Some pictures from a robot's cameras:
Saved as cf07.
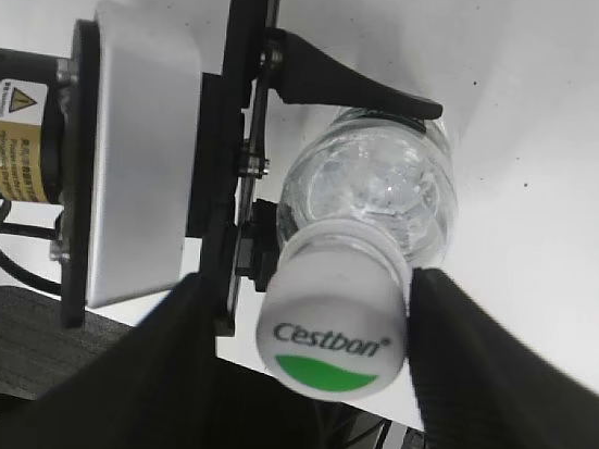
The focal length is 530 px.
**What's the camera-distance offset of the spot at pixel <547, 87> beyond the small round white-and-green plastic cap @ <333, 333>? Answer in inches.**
approx. 5.5 in

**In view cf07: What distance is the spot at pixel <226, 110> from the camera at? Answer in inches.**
approx. 7.4 in

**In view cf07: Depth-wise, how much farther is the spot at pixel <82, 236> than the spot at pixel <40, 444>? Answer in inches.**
approx. 2.4 in

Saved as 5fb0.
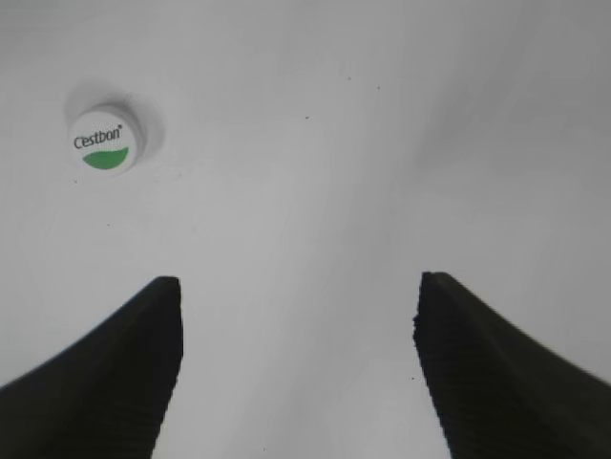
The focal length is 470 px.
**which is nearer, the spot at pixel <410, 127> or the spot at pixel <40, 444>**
the spot at pixel <40, 444>

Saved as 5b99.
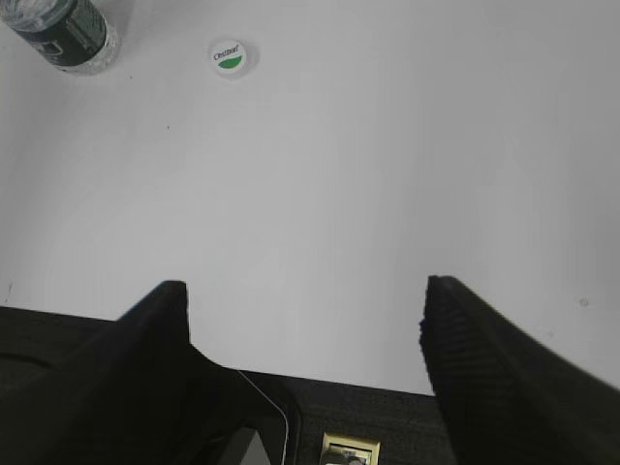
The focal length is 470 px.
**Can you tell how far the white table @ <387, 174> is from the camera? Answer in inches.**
approx. 15.3 in

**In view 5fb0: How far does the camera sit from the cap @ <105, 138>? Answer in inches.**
approx. 8.3 in

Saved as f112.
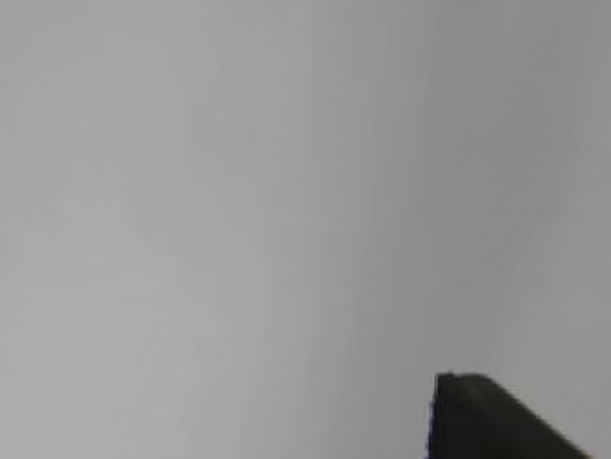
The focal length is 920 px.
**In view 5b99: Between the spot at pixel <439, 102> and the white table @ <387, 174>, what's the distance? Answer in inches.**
approx. 3.0 in

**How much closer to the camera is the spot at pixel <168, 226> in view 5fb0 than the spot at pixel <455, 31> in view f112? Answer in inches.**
3.2 in

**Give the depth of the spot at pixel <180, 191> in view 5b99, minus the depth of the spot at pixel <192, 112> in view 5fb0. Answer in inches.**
6.8 in

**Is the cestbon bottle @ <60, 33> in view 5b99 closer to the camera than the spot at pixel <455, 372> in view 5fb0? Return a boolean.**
false

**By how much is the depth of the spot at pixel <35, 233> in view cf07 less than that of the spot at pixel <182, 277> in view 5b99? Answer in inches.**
4.9 in

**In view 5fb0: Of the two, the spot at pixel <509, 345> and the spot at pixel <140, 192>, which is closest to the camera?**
the spot at pixel <509, 345>

